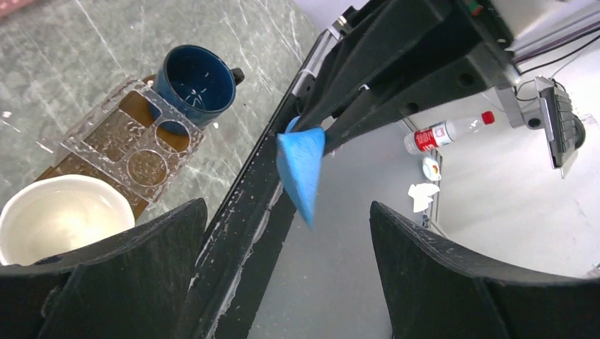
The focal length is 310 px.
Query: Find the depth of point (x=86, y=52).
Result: 0.391 metres or so.
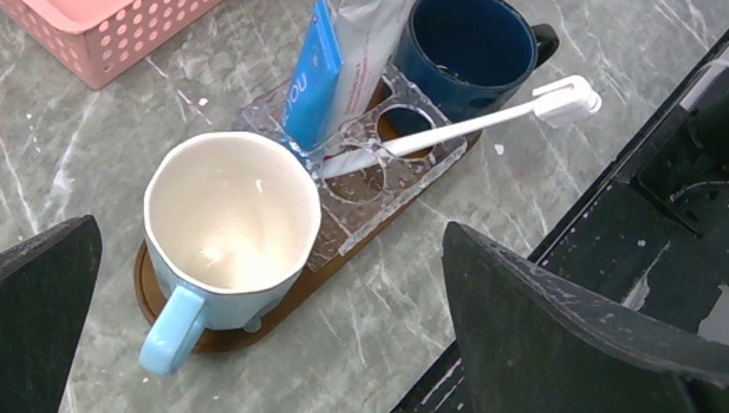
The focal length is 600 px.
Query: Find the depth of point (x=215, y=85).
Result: 0.462 metres or so.
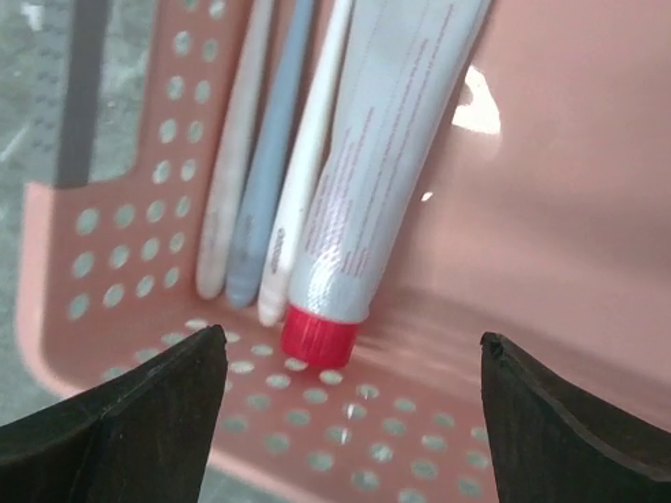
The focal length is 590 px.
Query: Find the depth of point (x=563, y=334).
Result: 0.212 metres or so.
